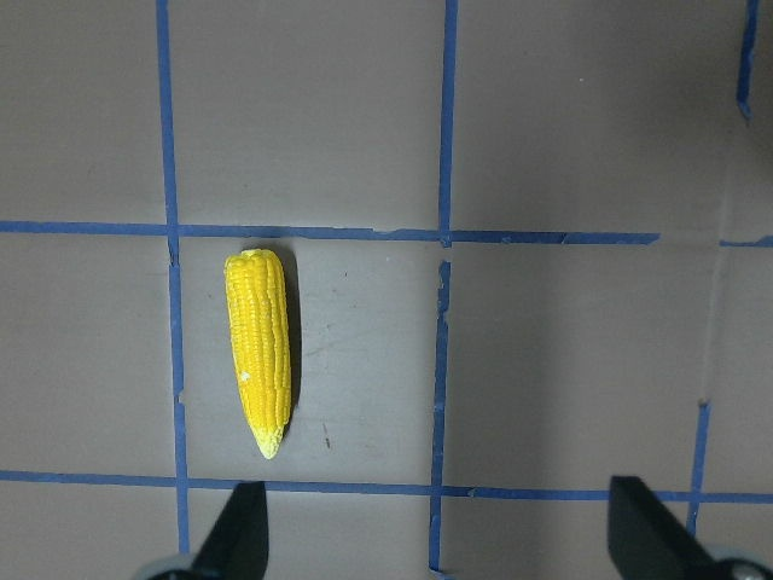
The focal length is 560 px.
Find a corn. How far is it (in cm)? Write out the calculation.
Pixel: (256, 296)
Edges: (251, 250), (270, 458)
Apparent span = √((270 − 251)² + (458 − 250)²) = 209 px
True span ≈ 18.5 cm
Depth = focal length × true span ÷ apparent span = 560 × 18.5 ÷ 209 = 49.6 cm
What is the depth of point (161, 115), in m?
0.478
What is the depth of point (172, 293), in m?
0.504
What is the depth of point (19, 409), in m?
0.524
